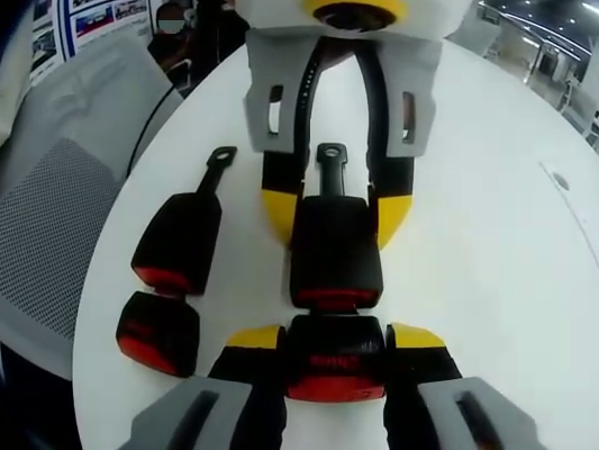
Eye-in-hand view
In this image, the depth of point (x=360, y=389) is roughly 87mm.
Looking through the camera, point (x=321, y=424) is about 99mm away.
In this photo, of point (x=318, y=126) and point (x=519, y=271), the one closer to the camera is point (x=519, y=271).
The camera is separated from point (x=492, y=178) by 210mm.
In camera coordinates, point (x=281, y=297) has a depth of 149mm.
